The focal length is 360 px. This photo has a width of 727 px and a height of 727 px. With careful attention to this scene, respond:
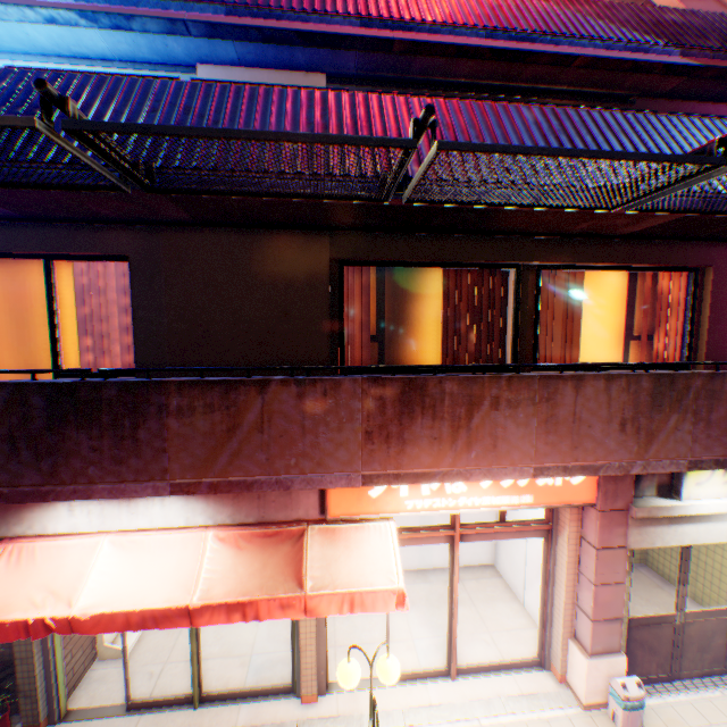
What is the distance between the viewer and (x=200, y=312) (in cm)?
490

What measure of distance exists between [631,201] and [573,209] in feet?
1.71

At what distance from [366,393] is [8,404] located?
11.5 feet

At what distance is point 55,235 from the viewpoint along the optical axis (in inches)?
182

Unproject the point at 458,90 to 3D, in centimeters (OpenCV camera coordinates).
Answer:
(175, -503, 669)

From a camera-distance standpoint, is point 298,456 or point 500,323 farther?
point 500,323

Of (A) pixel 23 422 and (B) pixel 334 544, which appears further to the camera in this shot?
(B) pixel 334 544

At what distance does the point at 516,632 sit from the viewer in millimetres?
7121

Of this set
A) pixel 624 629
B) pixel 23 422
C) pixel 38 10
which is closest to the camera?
pixel 23 422

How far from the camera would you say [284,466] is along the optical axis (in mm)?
3883

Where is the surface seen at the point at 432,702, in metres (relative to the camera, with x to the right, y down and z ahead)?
(1.09, 5.40, 5.79)

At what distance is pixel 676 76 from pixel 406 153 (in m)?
7.02

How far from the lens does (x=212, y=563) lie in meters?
4.62

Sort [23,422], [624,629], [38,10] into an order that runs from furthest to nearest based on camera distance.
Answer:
[624,629] > [38,10] > [23,422]

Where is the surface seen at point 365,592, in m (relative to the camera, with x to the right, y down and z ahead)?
(0.02, 2.81, 4.46)

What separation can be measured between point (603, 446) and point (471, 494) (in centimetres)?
184

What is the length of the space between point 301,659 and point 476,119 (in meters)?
8.07

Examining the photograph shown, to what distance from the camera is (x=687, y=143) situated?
4.73m

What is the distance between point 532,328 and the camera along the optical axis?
5570 millimetres

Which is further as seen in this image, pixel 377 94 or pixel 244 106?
pixel 377 94

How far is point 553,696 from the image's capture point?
584cm

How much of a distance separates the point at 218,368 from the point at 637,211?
4893 mm

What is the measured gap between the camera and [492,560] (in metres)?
9.12
